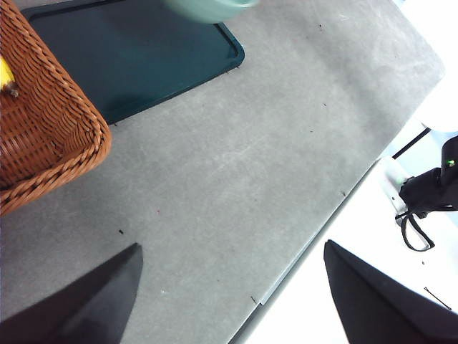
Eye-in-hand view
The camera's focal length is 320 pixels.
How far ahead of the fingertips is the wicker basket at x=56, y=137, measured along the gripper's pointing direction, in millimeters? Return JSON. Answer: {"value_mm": 203}
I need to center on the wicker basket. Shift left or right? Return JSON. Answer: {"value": "left"}
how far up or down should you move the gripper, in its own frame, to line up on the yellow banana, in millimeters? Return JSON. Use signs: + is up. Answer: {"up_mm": 42}
